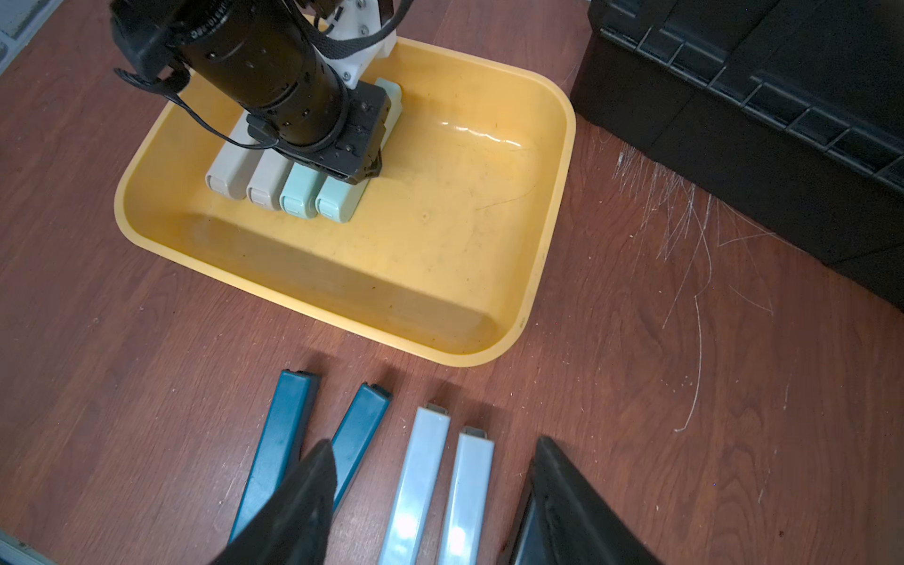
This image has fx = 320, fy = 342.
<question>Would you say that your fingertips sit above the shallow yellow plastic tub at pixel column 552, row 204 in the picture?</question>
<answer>No.</answer>
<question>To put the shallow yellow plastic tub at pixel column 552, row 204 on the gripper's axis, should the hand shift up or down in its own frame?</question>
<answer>The gripper should go up.</answer>
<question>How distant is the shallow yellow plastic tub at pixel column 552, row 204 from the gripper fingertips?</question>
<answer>It's 202 millimetres.</answer>
